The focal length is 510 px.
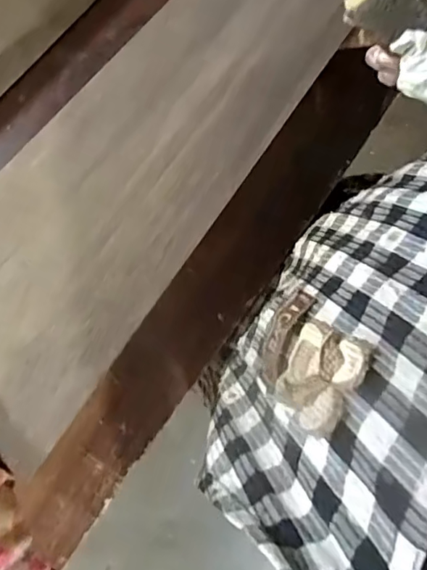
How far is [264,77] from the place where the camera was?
39.5 centimetres

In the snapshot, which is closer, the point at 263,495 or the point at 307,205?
the point at 263,495

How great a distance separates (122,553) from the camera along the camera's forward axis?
49.13 inches

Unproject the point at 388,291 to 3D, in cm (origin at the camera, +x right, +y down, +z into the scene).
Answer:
(7.8, -0.2, 25.1)

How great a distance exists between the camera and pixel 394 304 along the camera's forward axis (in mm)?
245

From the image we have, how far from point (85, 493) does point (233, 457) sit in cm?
22.9

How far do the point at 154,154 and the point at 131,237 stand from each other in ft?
0.209

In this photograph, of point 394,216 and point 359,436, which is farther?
point 394,216

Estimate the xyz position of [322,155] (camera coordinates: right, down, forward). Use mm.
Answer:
(107, -132, 502)

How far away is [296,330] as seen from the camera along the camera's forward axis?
0.285 m

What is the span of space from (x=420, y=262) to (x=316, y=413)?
0.082 metres

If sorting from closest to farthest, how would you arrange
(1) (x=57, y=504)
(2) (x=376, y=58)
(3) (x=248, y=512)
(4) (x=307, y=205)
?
(3) (x=248, y=512) < (2) (x=376, y=58) < (1) (x=57, y=504) < (4) (x=307, y=205)

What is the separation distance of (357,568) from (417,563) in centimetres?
2.4

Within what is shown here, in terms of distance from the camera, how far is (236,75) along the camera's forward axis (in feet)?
1.269

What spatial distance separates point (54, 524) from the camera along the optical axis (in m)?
0.469

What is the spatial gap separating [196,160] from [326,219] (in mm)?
101

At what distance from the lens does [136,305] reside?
0.349 meters

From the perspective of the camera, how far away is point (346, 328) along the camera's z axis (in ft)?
0.856

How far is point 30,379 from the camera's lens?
0.326 m

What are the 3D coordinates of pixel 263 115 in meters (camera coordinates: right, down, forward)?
(0.040, -0.136, 0.390)

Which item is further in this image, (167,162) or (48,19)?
(48,19)

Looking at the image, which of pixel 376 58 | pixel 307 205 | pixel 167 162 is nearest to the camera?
pixel 167 162

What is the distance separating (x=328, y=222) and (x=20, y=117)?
0.312 metres
